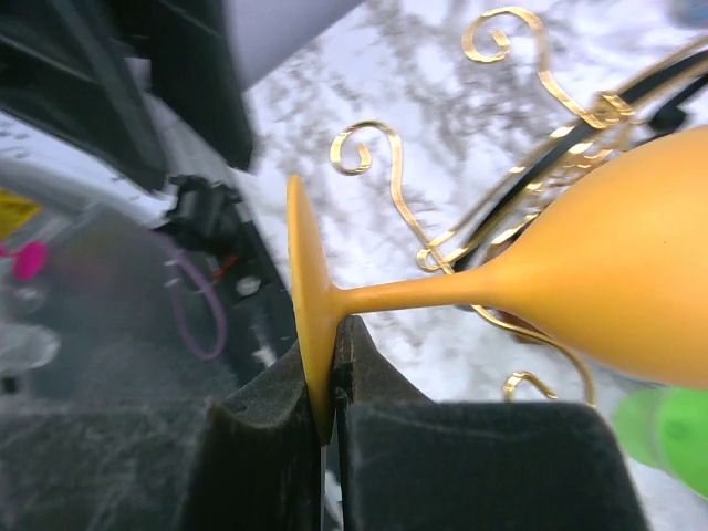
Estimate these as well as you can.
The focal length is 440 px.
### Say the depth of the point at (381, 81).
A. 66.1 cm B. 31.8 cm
A

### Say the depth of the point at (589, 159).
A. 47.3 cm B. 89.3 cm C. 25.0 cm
C

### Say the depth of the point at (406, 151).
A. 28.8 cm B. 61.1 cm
B

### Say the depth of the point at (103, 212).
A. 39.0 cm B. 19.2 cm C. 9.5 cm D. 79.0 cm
D

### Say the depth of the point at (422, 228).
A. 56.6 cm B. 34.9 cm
A

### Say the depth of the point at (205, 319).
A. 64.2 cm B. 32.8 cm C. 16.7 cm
A

